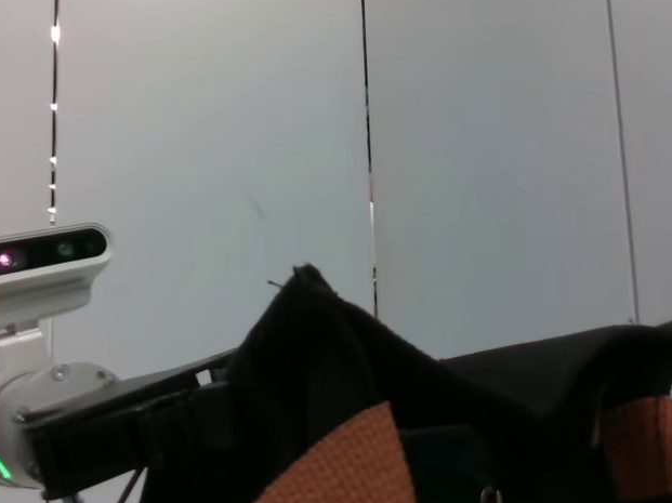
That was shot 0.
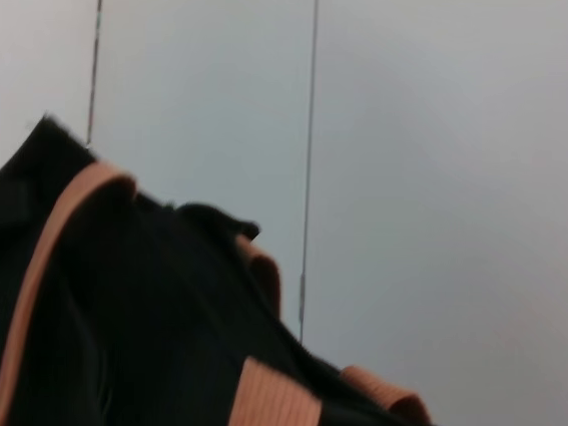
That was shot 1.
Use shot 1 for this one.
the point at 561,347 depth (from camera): 0.457 metres
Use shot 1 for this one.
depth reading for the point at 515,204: 0.478 metres
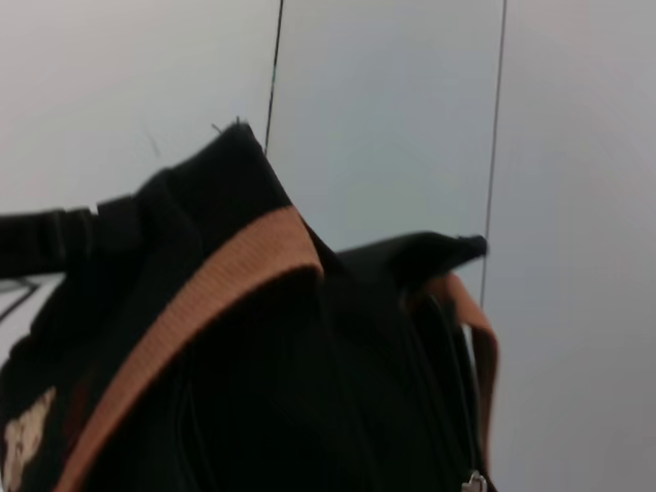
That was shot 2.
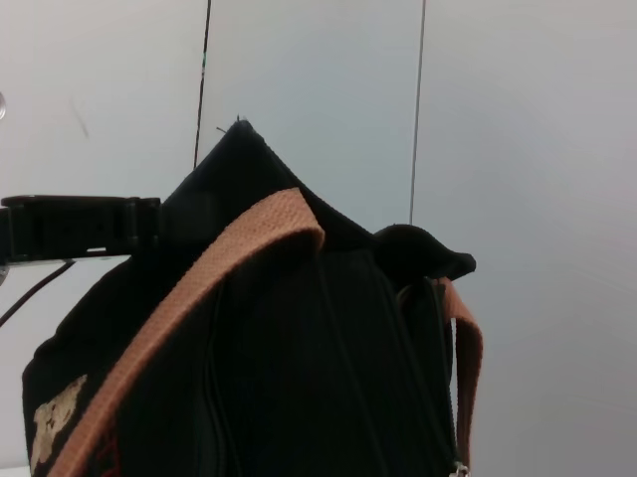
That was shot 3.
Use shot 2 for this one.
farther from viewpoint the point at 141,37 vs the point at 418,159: the point at 141,37
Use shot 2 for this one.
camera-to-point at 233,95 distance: 0.757 metres
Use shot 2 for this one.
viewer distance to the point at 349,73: 0.693 metres
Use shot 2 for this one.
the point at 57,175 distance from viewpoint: 0.690 metres
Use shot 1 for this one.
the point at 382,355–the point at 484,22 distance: 0.294 metres
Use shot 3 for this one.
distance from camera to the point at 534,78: 0.508 metres
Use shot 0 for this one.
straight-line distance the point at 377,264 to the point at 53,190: 0.358 metres
